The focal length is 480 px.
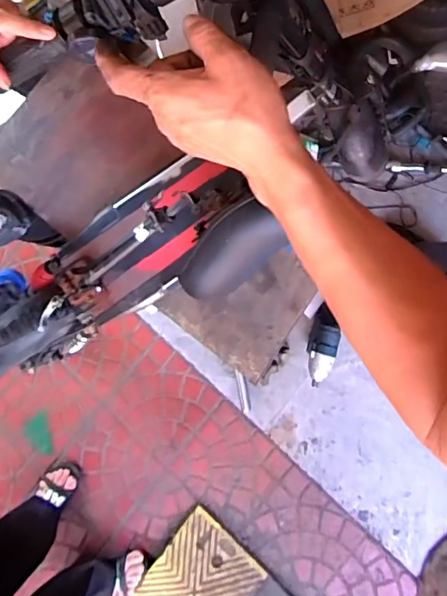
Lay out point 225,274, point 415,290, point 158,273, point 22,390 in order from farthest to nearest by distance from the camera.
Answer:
point 22,390 > point 158,273 > point 225,274 > point 415,290

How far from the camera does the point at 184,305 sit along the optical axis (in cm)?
111.8

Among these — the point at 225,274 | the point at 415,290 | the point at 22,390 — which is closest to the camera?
the point at 415,290

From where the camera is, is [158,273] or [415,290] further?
[158,273]

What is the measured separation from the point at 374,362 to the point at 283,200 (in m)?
0.13

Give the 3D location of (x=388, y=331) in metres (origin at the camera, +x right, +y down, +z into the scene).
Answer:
(0.116, 0.019, 0.343)

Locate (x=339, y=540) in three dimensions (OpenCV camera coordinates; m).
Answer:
(0.327, 0.579, 1.476)

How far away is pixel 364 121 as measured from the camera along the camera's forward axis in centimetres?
88.2

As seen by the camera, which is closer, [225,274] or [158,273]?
[225,274]

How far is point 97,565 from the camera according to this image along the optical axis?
1.61m

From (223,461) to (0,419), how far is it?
2.224 feet

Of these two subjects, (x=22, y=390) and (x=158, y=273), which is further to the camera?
(x=22, y=390)

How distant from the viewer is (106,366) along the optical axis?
1.56m

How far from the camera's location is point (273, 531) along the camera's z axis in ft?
4.95

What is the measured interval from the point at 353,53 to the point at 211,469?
3.997ft

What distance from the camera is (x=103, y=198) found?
113.6cm

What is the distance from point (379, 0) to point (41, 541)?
63.40 inches

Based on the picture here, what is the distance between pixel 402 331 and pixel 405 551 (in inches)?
50.82

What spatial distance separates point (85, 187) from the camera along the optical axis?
1.12 metres

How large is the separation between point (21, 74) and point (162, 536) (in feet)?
4.58

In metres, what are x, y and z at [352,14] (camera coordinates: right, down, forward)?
(0.298, -0.662, 0.976)

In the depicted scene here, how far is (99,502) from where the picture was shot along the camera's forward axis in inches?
64.77

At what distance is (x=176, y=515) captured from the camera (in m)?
1.59
